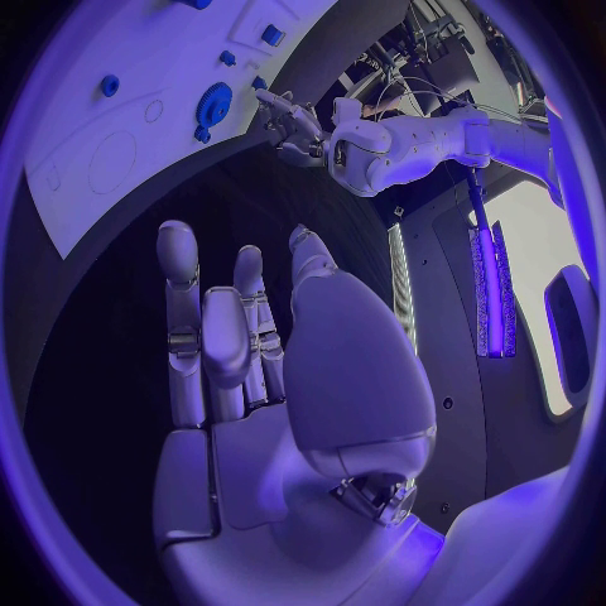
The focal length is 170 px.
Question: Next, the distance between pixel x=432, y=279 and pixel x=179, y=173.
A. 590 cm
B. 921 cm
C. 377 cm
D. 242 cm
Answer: D.

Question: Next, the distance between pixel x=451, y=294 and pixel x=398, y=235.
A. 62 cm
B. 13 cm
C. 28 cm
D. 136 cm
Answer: D.

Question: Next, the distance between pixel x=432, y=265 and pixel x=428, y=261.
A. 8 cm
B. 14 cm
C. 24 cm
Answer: A.

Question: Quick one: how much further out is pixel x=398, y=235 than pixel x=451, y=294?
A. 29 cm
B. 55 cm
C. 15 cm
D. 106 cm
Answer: D.

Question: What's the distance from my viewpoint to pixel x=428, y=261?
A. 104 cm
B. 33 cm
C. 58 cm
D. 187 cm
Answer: D.

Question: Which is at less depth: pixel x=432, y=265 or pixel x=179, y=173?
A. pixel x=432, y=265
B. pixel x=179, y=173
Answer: B.

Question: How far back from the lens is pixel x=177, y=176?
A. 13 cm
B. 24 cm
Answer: B.

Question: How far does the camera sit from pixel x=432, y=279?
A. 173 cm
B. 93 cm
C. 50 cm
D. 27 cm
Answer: A.

